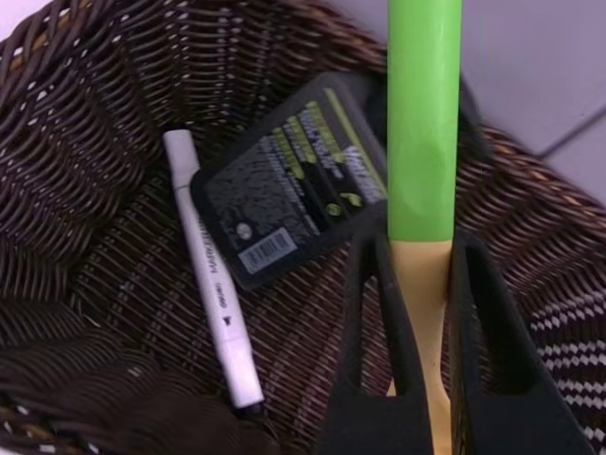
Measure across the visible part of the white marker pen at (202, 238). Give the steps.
Real size ≈ 14.8 cm
Opposite edges: (172, 130), (250, 409)
Size in the image = √((250 − 172)² + (409 − 130)²) = 290 px
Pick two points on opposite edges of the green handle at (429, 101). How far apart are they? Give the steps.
Real size ≈ 1.6 cm
Opposite edges: (388, 101), (457, 102)
Size in the image = √((457 − 388)² + (102 − 101)²) = 69 px
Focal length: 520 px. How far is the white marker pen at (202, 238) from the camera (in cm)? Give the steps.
Distance = focal length × real size ÷ size in the image = 520 × 14.8 ÷ 290 = 26.5 cm
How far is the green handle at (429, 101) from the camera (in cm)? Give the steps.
Distance = focal length × real size ÷ size in the image = 520 × 1.6 ÷ 69 = 12.1 cm
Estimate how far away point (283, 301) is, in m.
0.28
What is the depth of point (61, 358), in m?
0.19
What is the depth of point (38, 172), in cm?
20.5
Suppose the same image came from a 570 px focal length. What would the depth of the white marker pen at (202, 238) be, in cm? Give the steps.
Distance = focal length × real size ÷ size in the image = 570 × 14.8 ÷ 290 = 29.1 cm
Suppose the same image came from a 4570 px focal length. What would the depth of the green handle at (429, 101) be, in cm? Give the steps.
Distance = focal length × real size ÷ size in the image = 4570 × 1.6 ÷ 69 = 106.0 cm
